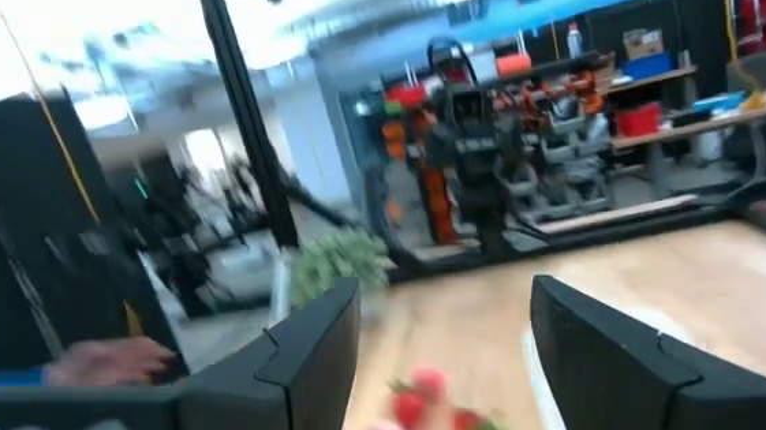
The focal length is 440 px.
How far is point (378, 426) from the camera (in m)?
0.381
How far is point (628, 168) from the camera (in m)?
3.552
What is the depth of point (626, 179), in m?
3.550
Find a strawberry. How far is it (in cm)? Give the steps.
Position in the image: (410, 402)
Edges: (392, 408), (426, 408)
Span in pixels = 426 - 392 = 34 px
Actual span ≈ 3.2 cm
Depth = focal length × actual span / span in pixels = 440 × 3.2 / 34 = 41.4 cm
